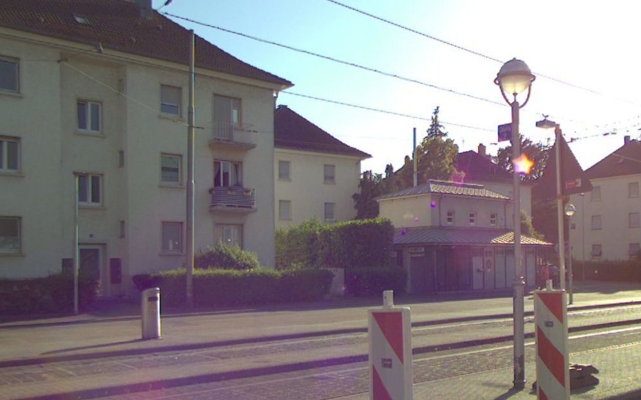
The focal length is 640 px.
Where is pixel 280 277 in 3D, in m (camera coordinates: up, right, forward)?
(-3.06, -1.61, 26.18)

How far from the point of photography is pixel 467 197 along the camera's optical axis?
1458 inches

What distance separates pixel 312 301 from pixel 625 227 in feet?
152

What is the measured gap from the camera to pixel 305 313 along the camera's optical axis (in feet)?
67.7

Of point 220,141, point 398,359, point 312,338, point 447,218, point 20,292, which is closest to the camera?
point 398,359

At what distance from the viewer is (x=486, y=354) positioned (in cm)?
1061

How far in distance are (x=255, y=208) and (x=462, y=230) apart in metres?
12.2

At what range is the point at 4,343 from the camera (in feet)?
45.8

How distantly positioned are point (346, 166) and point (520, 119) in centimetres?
4446

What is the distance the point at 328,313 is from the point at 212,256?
7.70 meters

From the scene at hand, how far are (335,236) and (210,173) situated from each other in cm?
736

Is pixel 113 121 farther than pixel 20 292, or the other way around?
pixel 113 121

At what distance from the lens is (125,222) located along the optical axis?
27.3 m

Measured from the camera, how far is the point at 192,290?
2406 centimetres

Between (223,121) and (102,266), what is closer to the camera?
(102,266)

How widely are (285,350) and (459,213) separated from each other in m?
26.4

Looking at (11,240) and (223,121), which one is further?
(223,121)

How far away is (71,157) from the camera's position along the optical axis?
26.7 metres

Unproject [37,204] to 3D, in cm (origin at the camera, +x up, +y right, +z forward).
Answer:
(-20, -1072, 2523)

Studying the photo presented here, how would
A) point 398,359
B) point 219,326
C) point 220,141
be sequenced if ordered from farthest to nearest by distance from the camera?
point 220,141 > point 219,326 > point 398,359

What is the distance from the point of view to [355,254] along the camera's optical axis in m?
31.8

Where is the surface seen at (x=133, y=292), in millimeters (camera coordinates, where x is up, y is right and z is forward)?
(-3728, -7764, 27071)

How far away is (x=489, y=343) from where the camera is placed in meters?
12.1
